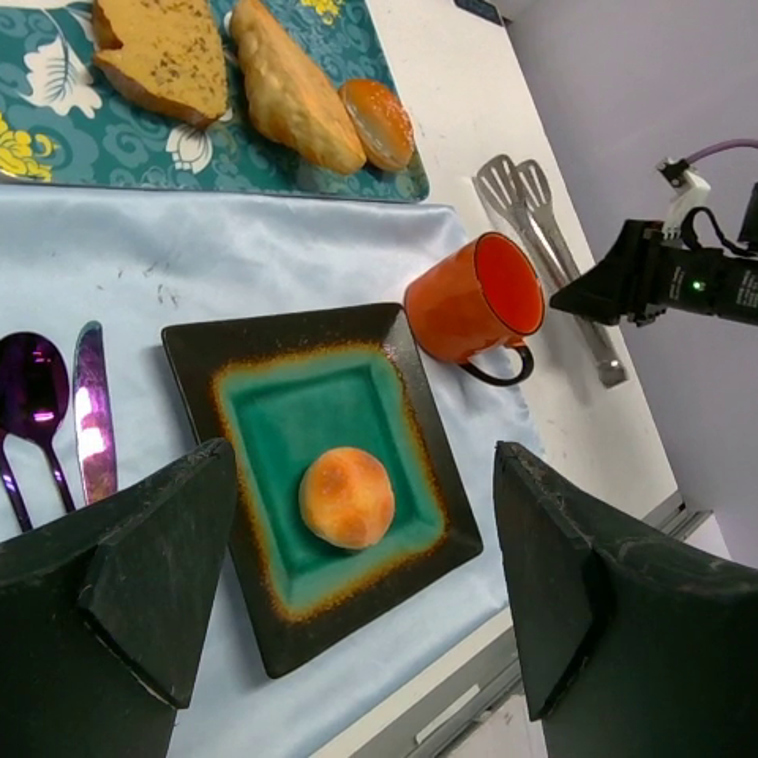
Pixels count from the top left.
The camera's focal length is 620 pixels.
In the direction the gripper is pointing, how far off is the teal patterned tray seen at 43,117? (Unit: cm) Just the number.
26.8

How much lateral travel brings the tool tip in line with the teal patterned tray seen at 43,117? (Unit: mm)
left by 198

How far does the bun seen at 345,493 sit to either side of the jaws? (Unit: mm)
left by 20

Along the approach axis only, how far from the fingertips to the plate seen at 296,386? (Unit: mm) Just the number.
184

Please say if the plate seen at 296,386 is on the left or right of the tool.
left

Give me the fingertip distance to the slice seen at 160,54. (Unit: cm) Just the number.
36.8

